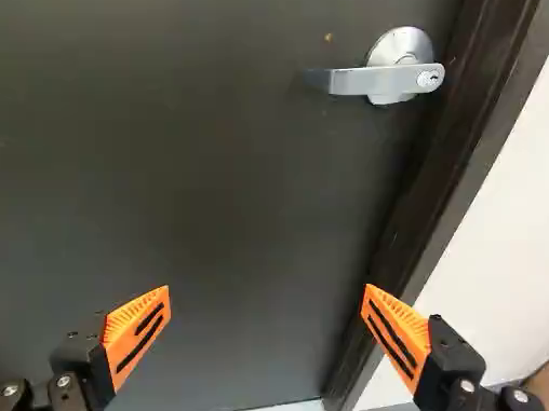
The overall length of the silver metal lever handle near column 417, row 78 works out to 13.6 centimeters.
